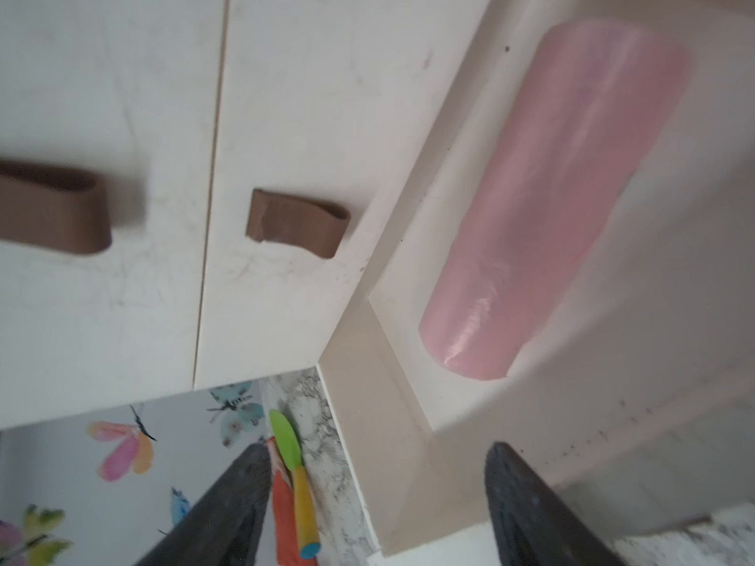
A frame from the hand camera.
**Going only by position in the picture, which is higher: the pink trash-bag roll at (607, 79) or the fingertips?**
the pink trash-bag roll at (607, 79)

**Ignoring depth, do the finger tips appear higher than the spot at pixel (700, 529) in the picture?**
yes

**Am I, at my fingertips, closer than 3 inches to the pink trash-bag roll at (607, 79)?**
no

